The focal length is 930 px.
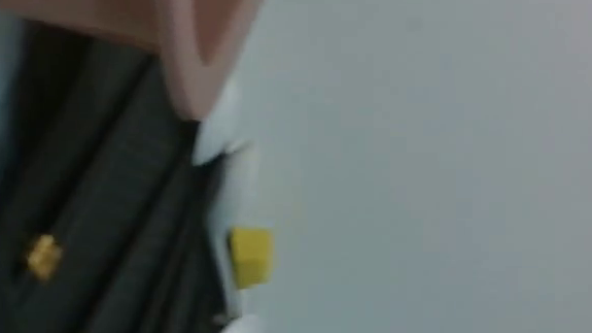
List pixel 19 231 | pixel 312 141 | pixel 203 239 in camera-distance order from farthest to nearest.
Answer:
pixel 312 141 → pixel 203 239 → pixel 19 231

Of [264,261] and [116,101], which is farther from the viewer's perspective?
[264,261]

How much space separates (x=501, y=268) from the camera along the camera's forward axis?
75.5 centimetres

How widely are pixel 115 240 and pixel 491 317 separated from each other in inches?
16.78

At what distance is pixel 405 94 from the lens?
685 mm

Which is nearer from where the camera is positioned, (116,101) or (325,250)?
(116,101)

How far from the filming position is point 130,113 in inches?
17.83

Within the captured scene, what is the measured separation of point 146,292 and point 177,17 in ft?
1.051

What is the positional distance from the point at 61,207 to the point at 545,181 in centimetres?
44.0

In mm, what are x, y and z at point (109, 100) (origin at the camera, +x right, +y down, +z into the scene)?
(-84, -30, 420)

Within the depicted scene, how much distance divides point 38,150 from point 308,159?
1.385 ft

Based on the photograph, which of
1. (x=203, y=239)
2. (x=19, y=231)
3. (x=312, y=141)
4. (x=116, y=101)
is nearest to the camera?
(x=19, y=231)

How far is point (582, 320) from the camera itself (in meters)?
0.771

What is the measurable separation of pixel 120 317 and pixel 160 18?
27.7cm

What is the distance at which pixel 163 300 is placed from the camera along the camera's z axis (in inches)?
21.37

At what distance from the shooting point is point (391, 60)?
67.2cm

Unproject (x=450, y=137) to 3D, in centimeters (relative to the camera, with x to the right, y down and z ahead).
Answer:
(11.1, -2.0, 69.8)

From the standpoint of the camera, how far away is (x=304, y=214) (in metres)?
0.758

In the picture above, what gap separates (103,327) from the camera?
1.415ft

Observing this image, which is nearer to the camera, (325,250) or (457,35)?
(457,35)

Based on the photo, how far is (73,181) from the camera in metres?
0.377

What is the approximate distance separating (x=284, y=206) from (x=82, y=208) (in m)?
0.380

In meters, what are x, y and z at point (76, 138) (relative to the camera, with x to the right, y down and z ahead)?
(-0.089, -0.012, 0.374)
